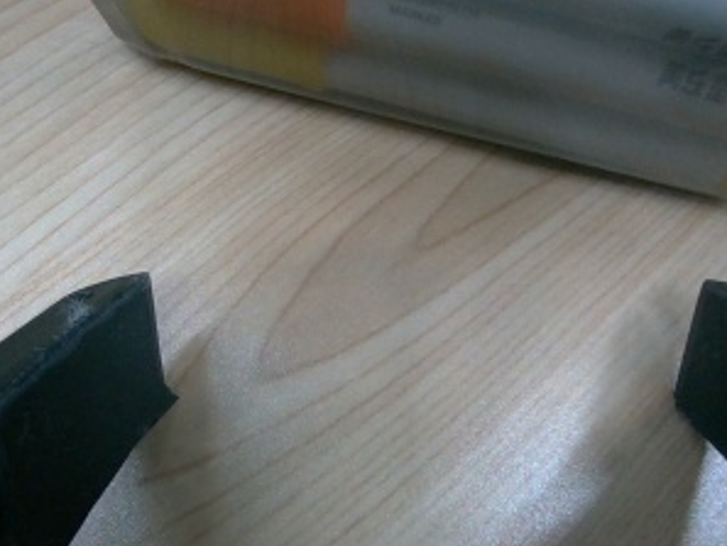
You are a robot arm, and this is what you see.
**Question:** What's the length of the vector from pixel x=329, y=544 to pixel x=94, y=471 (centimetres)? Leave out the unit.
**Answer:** 4.0

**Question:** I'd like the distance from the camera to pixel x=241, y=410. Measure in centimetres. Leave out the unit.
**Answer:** 9.7

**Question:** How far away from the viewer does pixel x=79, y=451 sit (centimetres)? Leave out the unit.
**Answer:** 6.7

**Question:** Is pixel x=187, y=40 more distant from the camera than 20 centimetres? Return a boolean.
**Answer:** false

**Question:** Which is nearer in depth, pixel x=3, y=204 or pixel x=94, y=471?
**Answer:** pixel x=94, y=471

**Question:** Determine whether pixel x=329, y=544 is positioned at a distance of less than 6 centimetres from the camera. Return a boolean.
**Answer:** false

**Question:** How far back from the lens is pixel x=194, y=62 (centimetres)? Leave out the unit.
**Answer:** 12.7

